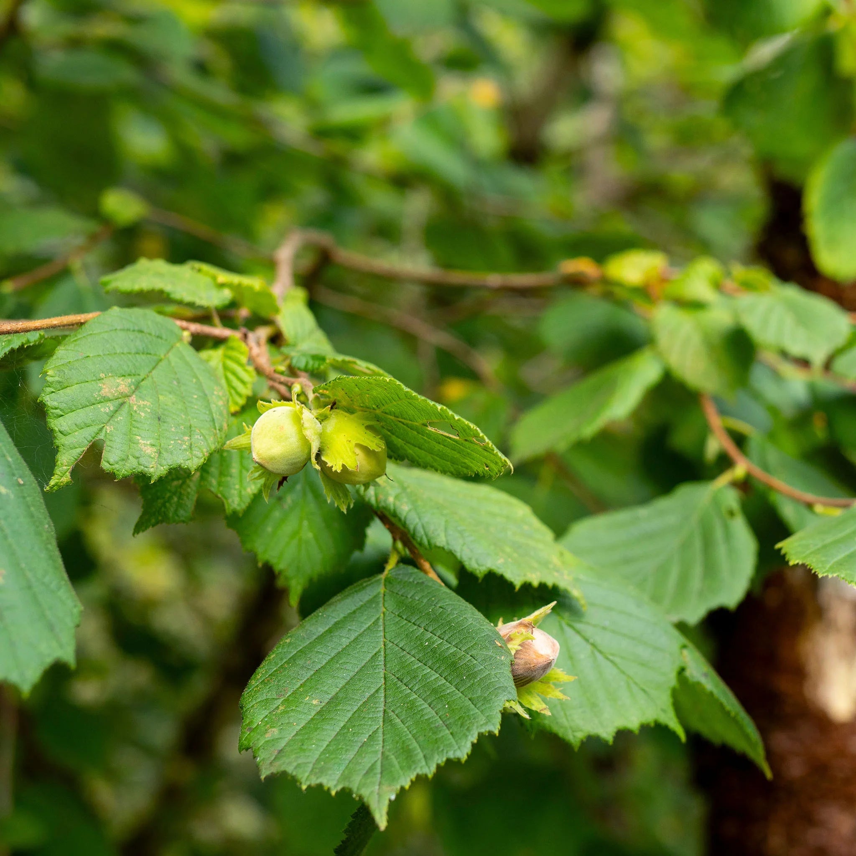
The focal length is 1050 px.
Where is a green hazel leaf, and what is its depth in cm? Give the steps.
Position in the image: (377, 688)
Endpoints: (240, 747), (497, 634)
Span in the image = sqrt((497 - 240)^2 + (747 - 634)^2) = 281 px
Actual span ≈ 7.2 cm
Depth = focal length * actual span / span in the image = 1050 * 7.2 / 281 = 26.9 cm
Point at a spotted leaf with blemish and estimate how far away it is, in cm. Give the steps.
Position in the image: (132, 397)
Endpoints: (44, 375), (228, 419)
Span in the image = sqrt((228 - 44)^2 + (419 - 375)^2) = 189 px
Actual span ≈ 5.0 cm
Depth = focal length * actual span / span in the image = 1050 * 5.0 / 189 = 27.8 cm
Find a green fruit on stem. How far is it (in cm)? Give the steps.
Position in the image: (351, 449)
Endpoints: (329, 416), (371, 480)
Span in the image = sqrt((371 - 329)^2 + (480 - 416)^2) = 77 px
Actual span ≈ 2.0 cm
Depth = focal length * actual span / span in the image = 1050 * 2.0 / 77 = 27.3 cm
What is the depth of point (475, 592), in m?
0.323
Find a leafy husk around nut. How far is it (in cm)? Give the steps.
Position in the image: (532, 663)
Endpoints: (527, 615), (538, 712)
Span in the image = sqrt((538 - 527)^2 + (712 - 615)^2) = 98 px
Actual span ≈ 2.6 cm
Depth = focal length * actual span / span in the image = 1050 * 2.6 / 98 = 27.9 cm
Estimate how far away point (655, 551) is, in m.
0.409
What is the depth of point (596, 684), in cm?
31.1
